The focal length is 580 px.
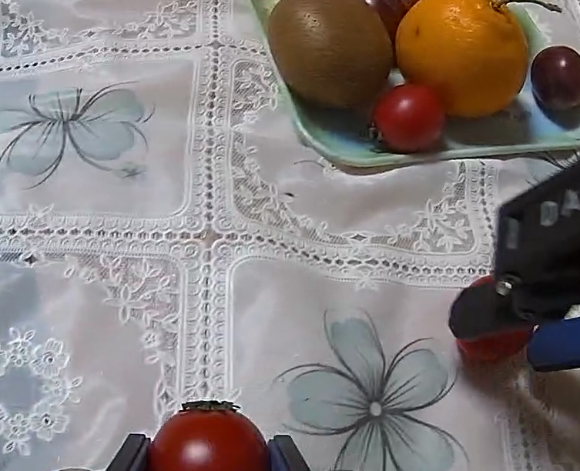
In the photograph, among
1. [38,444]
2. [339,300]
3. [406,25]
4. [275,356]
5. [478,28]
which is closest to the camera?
[38,444]

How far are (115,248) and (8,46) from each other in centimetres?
16.9

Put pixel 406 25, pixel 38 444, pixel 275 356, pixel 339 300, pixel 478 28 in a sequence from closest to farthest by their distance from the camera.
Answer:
pixel 38 444
pixel 275 356
pixel 339 300
pixel 478 28
pixel 406 25

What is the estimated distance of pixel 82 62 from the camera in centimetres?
27.5

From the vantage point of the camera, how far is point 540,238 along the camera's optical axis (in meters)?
0.14

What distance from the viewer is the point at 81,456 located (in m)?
0.17

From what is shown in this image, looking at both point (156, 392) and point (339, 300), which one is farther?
point (339, 300)

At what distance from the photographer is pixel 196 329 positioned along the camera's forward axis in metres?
0.20

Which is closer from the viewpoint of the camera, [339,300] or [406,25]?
[339,300]

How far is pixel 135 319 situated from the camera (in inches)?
7.94

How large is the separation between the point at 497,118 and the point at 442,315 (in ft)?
0.44

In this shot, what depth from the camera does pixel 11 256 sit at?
0.20 m

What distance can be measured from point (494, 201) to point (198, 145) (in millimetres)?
148

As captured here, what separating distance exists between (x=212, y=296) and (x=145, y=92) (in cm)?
11.3

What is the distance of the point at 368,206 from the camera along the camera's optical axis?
26.0 centimetres

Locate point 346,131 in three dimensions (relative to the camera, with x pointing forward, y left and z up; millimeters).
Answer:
(278, -28, 52)

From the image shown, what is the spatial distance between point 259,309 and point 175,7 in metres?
0.19

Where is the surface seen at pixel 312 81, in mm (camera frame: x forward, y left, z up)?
(262, -12, 72)

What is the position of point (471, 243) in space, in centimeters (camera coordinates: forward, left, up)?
(26.1, -8.6, -0.2)

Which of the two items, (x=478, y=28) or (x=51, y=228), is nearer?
(x=51, y=228)

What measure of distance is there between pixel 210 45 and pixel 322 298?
152 mm

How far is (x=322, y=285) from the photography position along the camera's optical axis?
0.23 m

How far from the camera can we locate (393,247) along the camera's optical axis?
253mm
